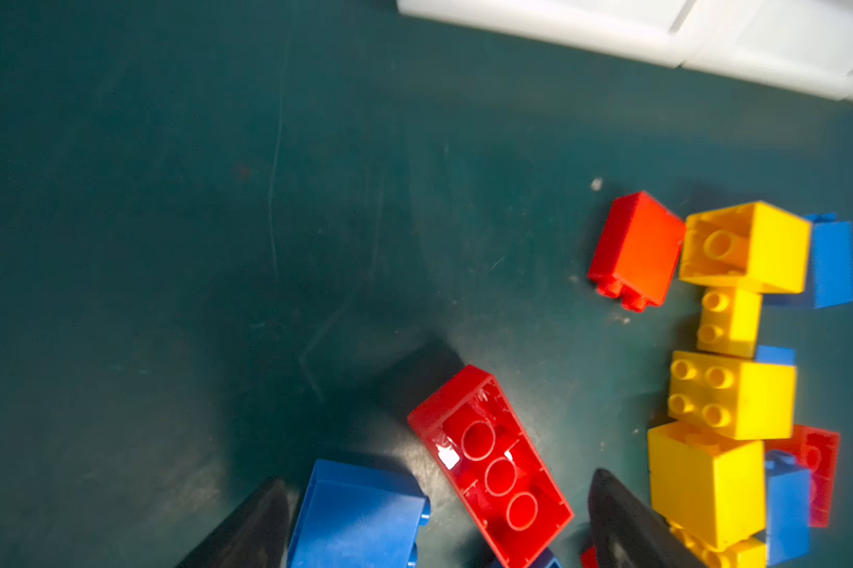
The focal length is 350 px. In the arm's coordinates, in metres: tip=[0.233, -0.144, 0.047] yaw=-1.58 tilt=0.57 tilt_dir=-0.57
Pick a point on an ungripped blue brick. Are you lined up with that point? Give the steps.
Ungripped blue brick: pixel (359, 511)
Going straight down, the gripper lands at: (399, 421)
Gap right in the image ≈ -0.016 m
Gap up in the image ≈ -0.019 m
Image right, in the arm's axes = (cos(yaw), sin(yaw)) = (cos(-1.58), sin(-1.58)) = (-0.009, -1.000)
Image up, in the arm's axes = (-sin(yaw), cos(yaw)) = (1.000, -0.009)
Move = gap right × image right + gap up × image up = -0.016 × (-0.009, -1.000) + (-0.019) × (1.000, -0.009) = (-0.019, 0.016) m
Target = tip + move = (0.233, -0.144) + (-0.019, 0.016) = (0.214, -0.128) m
Distance to move = √((-0.019)² + 0.016²) = 0.025 m
Lined up (within 0.02 m)? 0.025 ≥ 0.02, so no
